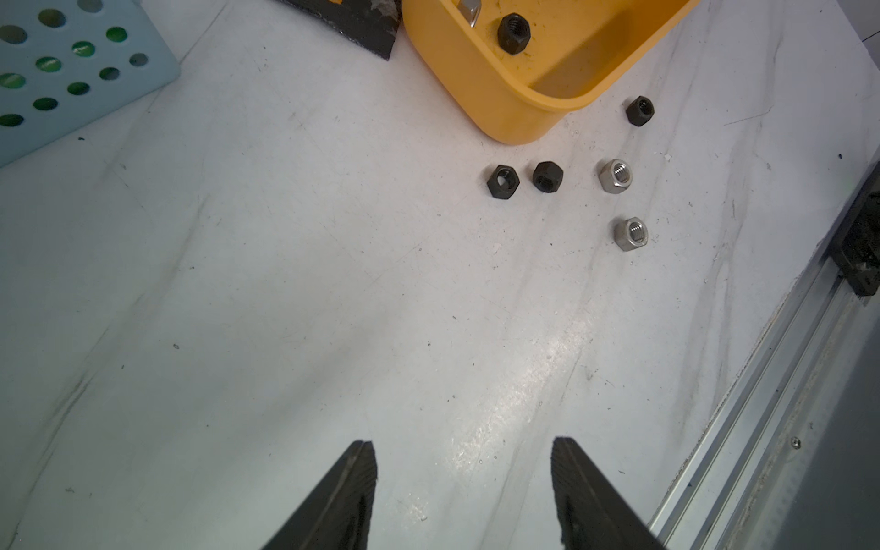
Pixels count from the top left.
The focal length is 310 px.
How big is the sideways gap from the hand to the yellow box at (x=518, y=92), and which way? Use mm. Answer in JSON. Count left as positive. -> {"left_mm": -39}
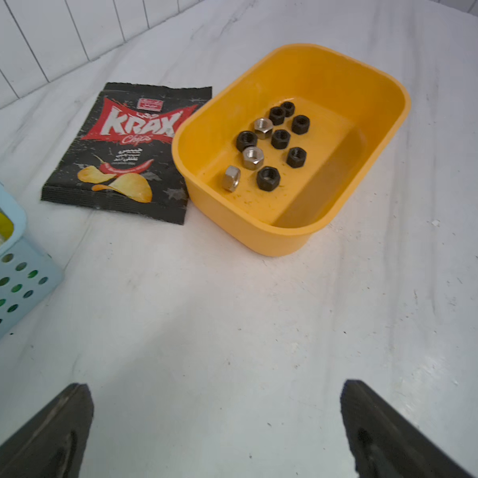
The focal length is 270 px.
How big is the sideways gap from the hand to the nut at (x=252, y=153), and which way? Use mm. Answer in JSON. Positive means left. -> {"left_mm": -55}
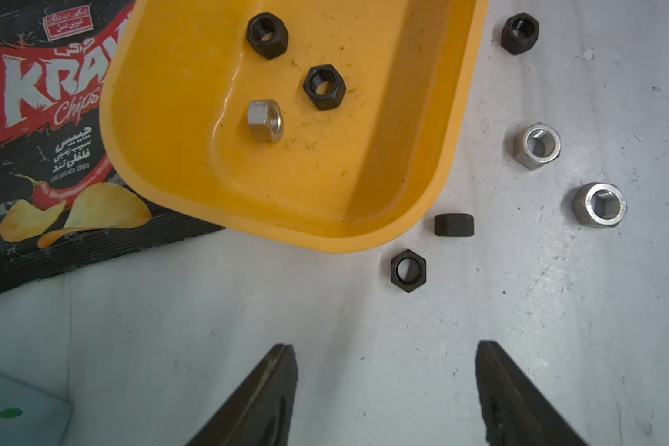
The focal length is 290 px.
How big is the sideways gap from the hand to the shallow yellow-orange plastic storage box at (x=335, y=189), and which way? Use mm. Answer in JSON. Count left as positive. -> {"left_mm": 24}
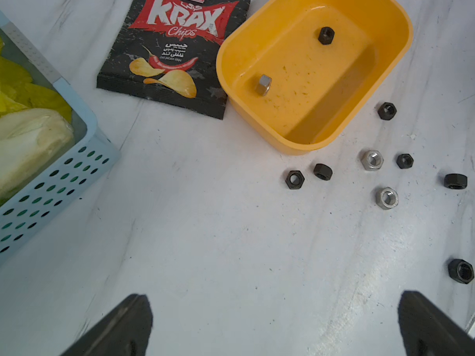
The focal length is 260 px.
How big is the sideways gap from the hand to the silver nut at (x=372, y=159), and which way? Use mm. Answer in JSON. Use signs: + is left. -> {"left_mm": -145}
